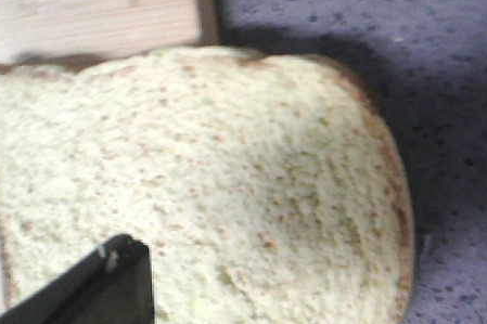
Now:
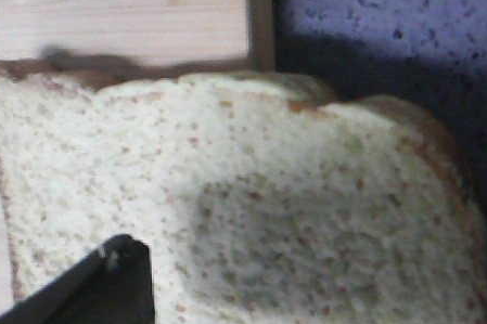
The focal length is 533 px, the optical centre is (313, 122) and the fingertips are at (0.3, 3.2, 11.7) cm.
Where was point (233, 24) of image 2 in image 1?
[185, 16]
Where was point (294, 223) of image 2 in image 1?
[250, 153]
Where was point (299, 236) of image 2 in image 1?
[255, 163]
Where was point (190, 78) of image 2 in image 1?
[157, 51]
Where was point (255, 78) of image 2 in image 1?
[209, 46]
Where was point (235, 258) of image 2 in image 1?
[205, 191]
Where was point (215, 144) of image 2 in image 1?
[181, 101]
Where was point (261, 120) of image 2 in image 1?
[217, 76]
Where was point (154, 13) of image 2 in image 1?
[117, 15]
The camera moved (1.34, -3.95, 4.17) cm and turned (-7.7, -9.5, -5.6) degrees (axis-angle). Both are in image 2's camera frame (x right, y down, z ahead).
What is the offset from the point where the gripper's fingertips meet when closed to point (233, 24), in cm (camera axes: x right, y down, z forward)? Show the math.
Same point in image 1: (185, 16)
Lens distortion: small
With the camera's turn undone = (185, 16) rotated by (7.7, 9.5, 5.6) degrees = (287, -65)
Parallax in y = -65 − 24 = -89 px
Pixels from centre = -65 − 122 = -187 px
Depth = (focal length × move down − pixels from centre × move ahead) ÷ parallax = (533 × (-3.95) − (-187) × 4.17) ÷ (-89) = (-2105.35 − (-779.79)) ÷ (-89) = -1325.56 ÷ (-89) = 14.9 cm
Right of the camera = (x − centre x) × depth ÷ focal length = (233 − 313) × 14.9 ÷ 533 = -2.2 cm
Down from the camera = (y − centre y) × depth ÷ focal length = (24 − 122) × 14.9 ÷ 533 = -2.7 cm
From the fingertips = (right, down, depth) − fingertips = (-2.2, -2.7, 14.9) − (0.3, 3.2, 11.7) = (-2.5, -5.9, 3.2) cm
Is that point where the fingertips would close? no
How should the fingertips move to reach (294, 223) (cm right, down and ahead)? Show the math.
Same point in image 1: (250, 153)
Lens distortion: small
With the camera's turn undone = (250, 153) rotated by (7.7, 9.5, 5.6) degrees = (339, 79)
Parallax in y = 79 − 223 = -144 px
Pixels from centre = 79 − 122 = -43 px
Depth = (focal length × move down − pixels from centre × move ahead) ÷ parallax = (533 × (-3.95) − (-43) × 4.17) ÷ (-144) = (-2105.35 − (-179.31)) ÷ (-144) = -1926.04 ÷ (-144) = 13.4 cm
Right of the camera = (x − centre x) × depth ÷ focal length = (294 − 313) × 13.4 ÷ 533 = -0.5 cm
Down from the camera = (y − centre y) × depth ÷ focal length = (223 − 122) × 13.4 ÷ 533 = 2.5 cm
From the fingertips = (right, down, depth) − fingertips = (-0.5, 2.5, 13.4) − (0.3, 3.2, 11.7) = (-0.8, -0.7, 1.7) cm
Is that point where the fingertips would close? no
